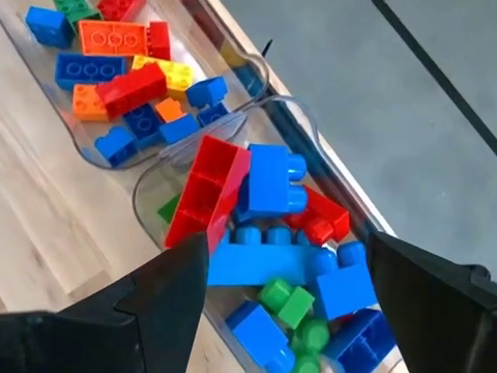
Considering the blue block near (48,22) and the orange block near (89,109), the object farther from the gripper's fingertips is the blue block.
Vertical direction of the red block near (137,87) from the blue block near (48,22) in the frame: down
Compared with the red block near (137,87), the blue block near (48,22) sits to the left in the photo.
